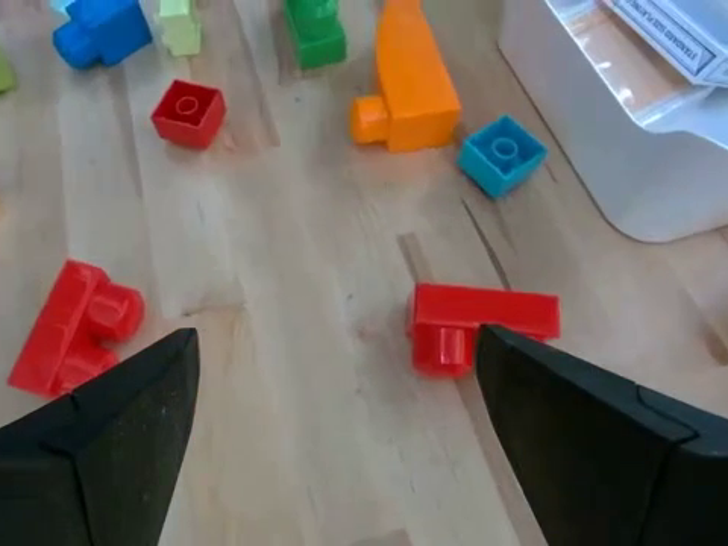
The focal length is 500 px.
<question>From the camera's view, is the claim 'the orange block seen at (407, 119) is not left of the small red block seen at (188, 114)' mistaken?</question>
<answer>No</answer>
<question>Which way should a wrist camera swing, left or right, to re-center its view from the small red block seen at (188, 114) to the orange block seen at (407, 119)?</question>
<answer>Right</answer>
